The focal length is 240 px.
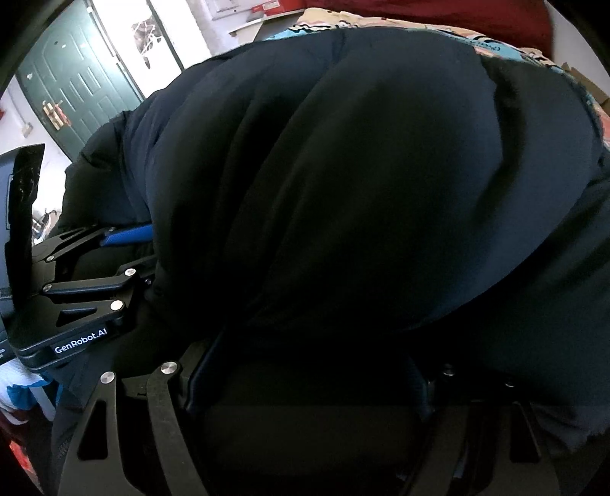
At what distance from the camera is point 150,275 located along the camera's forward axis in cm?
11.2

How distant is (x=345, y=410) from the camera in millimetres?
67

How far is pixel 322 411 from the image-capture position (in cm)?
6.7

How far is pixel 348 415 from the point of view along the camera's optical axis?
65 millimetres

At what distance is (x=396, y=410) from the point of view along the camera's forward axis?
0.214 feet

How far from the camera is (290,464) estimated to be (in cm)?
4.9

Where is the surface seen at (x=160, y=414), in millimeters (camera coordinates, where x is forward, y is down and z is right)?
(49, 46, -45)

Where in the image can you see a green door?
[72,79]

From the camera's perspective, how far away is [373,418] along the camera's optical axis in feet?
0.208

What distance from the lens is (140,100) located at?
1.192 metres

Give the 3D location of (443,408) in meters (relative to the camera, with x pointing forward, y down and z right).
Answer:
(0.056, 0.047, 0.043)
